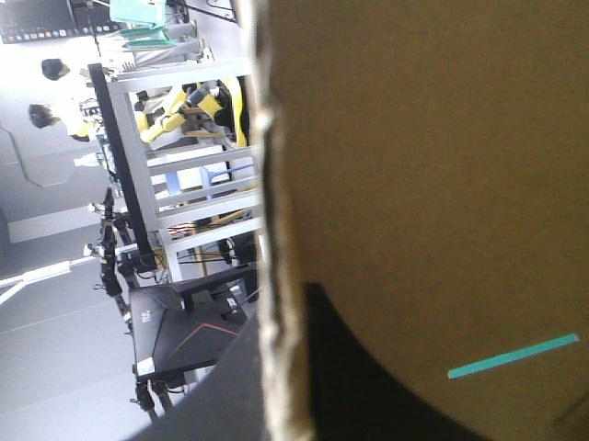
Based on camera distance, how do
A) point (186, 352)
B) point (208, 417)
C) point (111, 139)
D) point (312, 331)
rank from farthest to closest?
point (111, 139)
point (186, 352)
point (312, 331)
point (208, 417)

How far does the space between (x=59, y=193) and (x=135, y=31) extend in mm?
1974

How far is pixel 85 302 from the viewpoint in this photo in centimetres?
376.4

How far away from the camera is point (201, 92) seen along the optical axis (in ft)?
10.31

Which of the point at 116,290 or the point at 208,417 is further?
the point at 116,290

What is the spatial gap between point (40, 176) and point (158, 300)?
3.39m

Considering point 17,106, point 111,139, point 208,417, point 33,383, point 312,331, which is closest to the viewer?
point 208,417

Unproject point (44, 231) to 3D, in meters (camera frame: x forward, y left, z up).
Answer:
(4.401, 2.357, -0.328)

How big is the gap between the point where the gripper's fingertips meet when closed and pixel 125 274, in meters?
1.76

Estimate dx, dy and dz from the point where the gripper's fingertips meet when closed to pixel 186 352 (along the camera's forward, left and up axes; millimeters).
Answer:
(1136, 288, -394)

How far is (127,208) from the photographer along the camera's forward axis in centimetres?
172.9

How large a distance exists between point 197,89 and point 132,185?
5.133ft

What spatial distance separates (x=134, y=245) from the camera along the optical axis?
5.957 ft

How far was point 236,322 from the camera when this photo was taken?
134.9 cm

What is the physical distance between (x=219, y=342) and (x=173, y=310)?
0.22 metres

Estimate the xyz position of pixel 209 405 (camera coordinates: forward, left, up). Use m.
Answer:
(0.067, 0.012, -0.030)

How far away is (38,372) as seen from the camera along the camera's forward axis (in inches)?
124.36

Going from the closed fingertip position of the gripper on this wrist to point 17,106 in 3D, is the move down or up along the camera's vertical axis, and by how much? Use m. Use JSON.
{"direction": "up", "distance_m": 0.822}

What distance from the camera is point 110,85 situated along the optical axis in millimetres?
1665

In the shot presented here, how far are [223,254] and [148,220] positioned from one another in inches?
22.57

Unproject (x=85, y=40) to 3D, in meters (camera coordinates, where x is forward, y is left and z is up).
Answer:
(3.679, 1.645, 1.261)

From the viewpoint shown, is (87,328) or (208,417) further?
(87,328)

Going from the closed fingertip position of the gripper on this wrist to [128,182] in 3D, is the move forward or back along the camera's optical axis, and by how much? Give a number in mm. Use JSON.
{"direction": "forward", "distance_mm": 1610}

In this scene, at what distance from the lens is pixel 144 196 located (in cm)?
178.1

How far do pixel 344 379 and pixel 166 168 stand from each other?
8.359 feet

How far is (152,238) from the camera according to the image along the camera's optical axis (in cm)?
184.8
